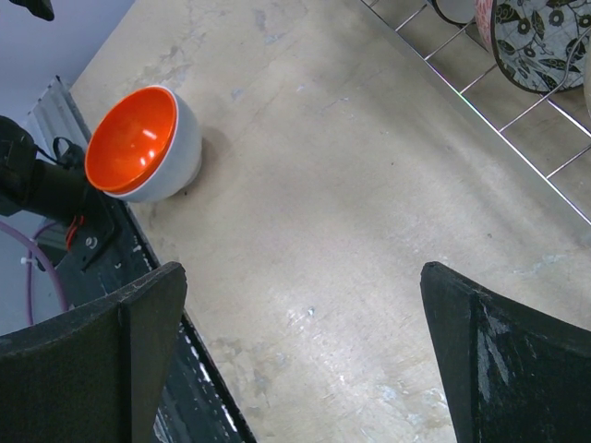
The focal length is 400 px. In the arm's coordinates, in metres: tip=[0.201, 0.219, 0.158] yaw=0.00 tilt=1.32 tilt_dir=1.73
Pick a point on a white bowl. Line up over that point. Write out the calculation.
White bowl: at (174, 175)
Where the gripper would land: (417, 322)
Gap right in the image ≈ -0.195 m
Gap up in the image ≈ 0.139 m
Image right, in the arm's axes = (cos(yaw), sin(yaw)) = (cos(0.00), sin(0.00)) = (1.000, 0.000)
Image up, in the arm's axes = (-sin(yaw), cos(yaw)) = (0.000, 1.000)
Move = gap right × image right + gap up × image up = -0.195 × (1.000, 0.000) + 0.139 × (0.000, 1.000) = (-0.195, 0.139) m
New position = tip + move = (0.201, 0.219) + (-0.195, 0.139) = (0.006, 0.358) m
Distance to move = √((-0.195)² + 0.139²) = 0.239 m
Lined up before the move (within 0.02 m)? 0.239 ≥ 0.02, so no
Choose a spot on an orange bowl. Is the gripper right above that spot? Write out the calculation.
Orange bowl: at (135, 131)
Where the gripper would land: (417, 322)
Gap right in the image ≈ -0.259 m
Gap up in the image ≈ 0.207 m
Image right, in the arm's axes = (cos(yaw), sin(yaw)) = (cos(0.00), sin(0.00)) = (1.000, 0.000)
Image up, in the arm's axes = (-sin(yaw), cos(yaw)) = (0.000, 1.000)
Move = gap right × image right + gap up × image up = -0.259 × (1.000, 0.000) + 0.207 × (0.000, 1.000) = (-0.259, 0.207) m
New position = tip + move = (0.201, 0.219) + (-0.259, 0.207) = (-0.058, 0.426) m
Distance to move = √((-0.259)² + 0.207²) = 0.332 m
Lined up (within 0.02 m)? 0.332 ≥ 0.02, so no
